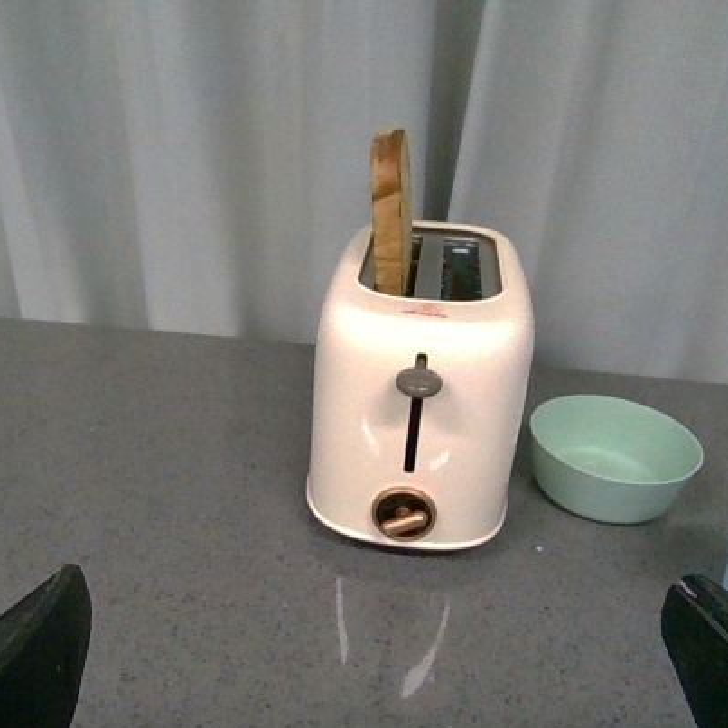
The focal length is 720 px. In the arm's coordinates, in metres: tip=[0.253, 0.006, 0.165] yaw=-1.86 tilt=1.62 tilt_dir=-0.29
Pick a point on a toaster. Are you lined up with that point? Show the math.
Toaster: at (421, 371)
Spot straight below the gripper: below the image
Offset right in the image ≈ 0.053 m
Offset up in the image ≈ 0.270 m
Image right, in the arm's axes = (cos(yaw), sin(yaw)) = (cos(-1.86), sin(-1.86)) = (-0.285, -0.958)
Image up, in the arm's axes = (-sin(yaw), cos(yaw)) = (0.958, -0.285)
Move = offset right · image right + offset up · image up = 0.053 · (-0.285, -0.958) + 0.270 · (0.958, -0.285) = (0.244, -0.128) m
Goal = tip + move = (0.253, 0.006) + (0.244, -0.128) = (0.497, -0.122) m
Length of the move = √(0.244² + (-0.128)²) = 0.276 m
Lined up (within 0.02 m)? 0.276 ≥ 0.02, so no
